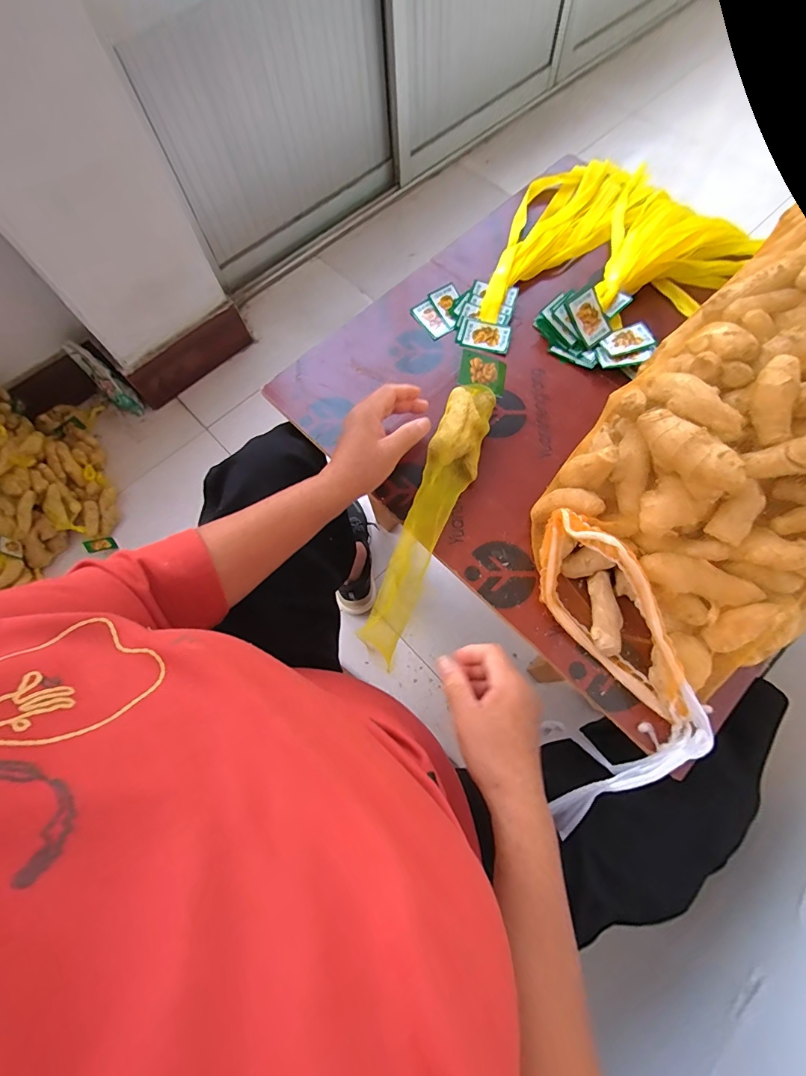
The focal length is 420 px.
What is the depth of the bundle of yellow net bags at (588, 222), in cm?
57.0
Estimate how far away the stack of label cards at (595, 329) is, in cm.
51.7
